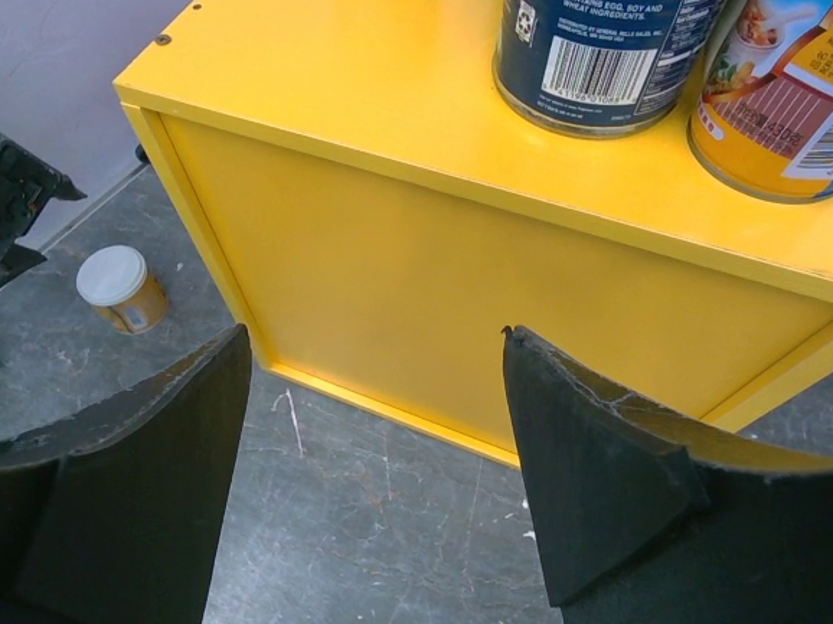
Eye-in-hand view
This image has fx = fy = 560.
For alignment with the blue-labelled tin at pixel (613, 19), the direction of travel is right.
The axial distance from the jaws to the blue-labelled tin at pixel (613, 19) is 11 cm.
The sideways correction needed to align the end effector with the orange-labelled can at pixel (786, 92) is 14 cm to the right.
